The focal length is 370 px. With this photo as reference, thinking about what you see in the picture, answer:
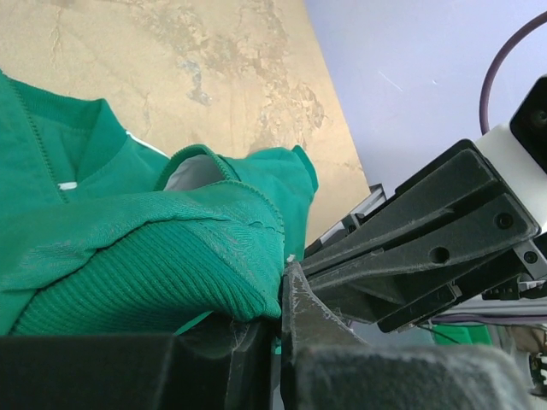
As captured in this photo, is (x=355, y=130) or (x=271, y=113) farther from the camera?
(x=355, y=130)

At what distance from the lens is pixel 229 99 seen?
1.616 ft

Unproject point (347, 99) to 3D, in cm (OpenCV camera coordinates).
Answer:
(15.0, -21.3, 73.2)

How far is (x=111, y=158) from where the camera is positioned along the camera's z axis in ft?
1.072

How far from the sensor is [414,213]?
0.176m

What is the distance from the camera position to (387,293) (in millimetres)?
189

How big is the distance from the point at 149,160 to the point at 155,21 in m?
0.178

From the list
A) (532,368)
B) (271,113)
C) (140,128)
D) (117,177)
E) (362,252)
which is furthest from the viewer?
(532,368)

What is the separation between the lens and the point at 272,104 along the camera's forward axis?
55.8 cm

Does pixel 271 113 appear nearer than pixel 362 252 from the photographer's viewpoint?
No

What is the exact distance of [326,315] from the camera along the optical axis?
0.292 ft

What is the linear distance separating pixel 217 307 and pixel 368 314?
134 millimetres

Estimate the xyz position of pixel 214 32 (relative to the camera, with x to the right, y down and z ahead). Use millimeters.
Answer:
(-78, -230, 498)

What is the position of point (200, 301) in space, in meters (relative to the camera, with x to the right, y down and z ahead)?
(-0.018, 0.024, 0.094)

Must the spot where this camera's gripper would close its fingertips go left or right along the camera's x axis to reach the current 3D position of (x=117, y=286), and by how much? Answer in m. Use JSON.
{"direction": "left", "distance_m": 0.042}

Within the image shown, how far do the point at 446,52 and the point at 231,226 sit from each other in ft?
2.119

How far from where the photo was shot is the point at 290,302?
98 mm

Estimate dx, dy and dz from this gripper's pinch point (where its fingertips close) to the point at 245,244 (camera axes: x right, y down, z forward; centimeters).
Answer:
(-1.1, -1.5, -3.9)

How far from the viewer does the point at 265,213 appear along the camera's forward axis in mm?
132

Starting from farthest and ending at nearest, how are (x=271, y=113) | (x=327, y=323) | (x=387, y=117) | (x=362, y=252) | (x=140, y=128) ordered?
(x=387, y=117)
(x=271, y=113)
(x=140, y=128)
(x=362, y=252)
(x=327, y=323)

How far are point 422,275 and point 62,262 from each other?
16.2cm

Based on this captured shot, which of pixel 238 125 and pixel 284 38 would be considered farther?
pixel 284 38

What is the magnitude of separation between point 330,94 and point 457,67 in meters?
0.229

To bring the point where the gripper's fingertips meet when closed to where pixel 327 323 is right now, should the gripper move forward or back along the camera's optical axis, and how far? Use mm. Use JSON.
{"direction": "back", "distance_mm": 65}

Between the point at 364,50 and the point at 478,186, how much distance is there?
23.35 inches

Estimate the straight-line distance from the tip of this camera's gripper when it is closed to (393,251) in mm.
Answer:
58

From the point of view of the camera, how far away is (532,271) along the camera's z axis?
16.6cm
